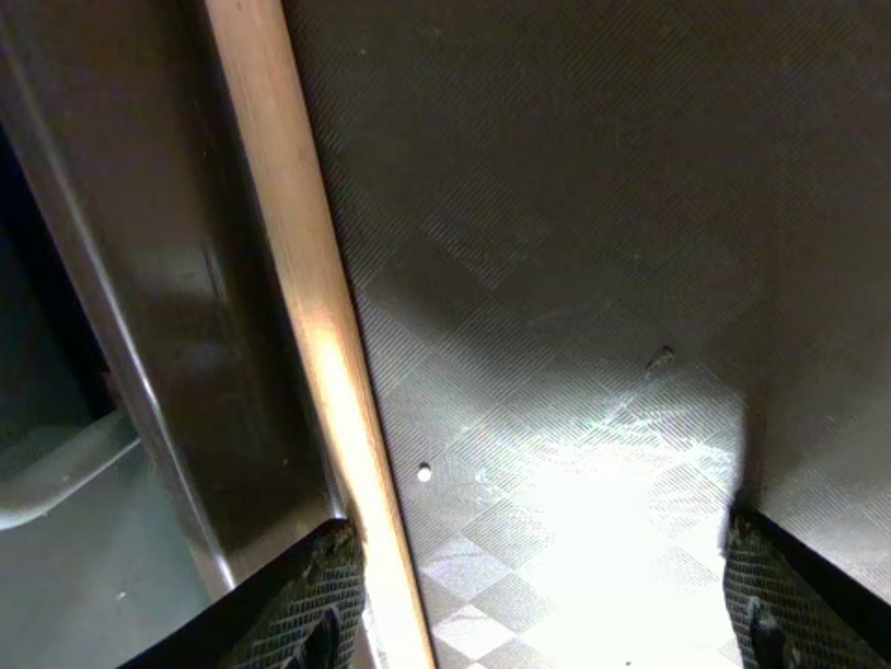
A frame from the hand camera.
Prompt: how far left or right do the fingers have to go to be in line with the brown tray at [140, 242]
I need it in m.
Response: 0.044 left

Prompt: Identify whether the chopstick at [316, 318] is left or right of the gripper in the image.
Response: left

